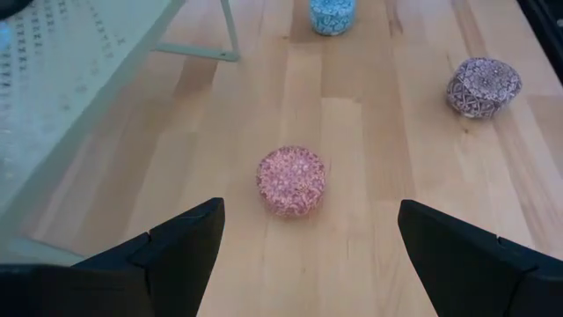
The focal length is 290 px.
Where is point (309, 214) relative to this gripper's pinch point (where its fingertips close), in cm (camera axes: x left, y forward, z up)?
(-1.4, 16.8, -3.2)

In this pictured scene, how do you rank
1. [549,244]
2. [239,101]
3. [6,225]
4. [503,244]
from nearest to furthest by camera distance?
[503,244]
[6,225]
[549,244]
[239,101]

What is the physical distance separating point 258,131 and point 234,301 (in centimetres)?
17.8

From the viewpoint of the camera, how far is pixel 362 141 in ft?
1.030

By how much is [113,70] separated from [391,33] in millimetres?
358

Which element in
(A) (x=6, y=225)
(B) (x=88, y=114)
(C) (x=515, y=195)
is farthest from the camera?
(C) (x=515, y=195)

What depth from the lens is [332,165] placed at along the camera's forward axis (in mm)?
301

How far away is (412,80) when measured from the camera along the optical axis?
0.353 metres

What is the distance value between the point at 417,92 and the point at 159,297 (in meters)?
0.356

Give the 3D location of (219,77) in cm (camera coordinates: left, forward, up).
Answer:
(8.6, 37.7, 11.2)

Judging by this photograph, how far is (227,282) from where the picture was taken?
0.251 metres

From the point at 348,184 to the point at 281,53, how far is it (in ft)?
0.697

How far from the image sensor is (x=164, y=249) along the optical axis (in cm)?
6.6

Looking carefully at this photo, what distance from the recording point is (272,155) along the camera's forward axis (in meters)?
0.266

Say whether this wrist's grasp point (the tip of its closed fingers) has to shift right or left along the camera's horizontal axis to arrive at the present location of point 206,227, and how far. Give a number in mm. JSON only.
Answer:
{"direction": "left", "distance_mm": 34}

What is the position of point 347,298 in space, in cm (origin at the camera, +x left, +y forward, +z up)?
(-5.4, 23.9, -11.6)

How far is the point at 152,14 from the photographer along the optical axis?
222 mm

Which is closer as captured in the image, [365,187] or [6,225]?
[6,225]

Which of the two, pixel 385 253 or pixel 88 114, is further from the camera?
pixel 385 253

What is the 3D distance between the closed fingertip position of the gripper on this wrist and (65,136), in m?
0.156

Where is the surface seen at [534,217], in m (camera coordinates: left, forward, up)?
(-0.233, 0.262, -0.052)

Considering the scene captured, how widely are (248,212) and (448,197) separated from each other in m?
0.196

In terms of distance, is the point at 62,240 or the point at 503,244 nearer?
the point at 503,244

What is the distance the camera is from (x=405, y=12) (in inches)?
16.51

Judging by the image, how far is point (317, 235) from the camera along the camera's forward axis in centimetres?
26.7

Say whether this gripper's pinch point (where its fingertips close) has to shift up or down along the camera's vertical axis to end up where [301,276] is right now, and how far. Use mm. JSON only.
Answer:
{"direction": "down", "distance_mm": 82}

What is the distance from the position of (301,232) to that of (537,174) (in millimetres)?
244
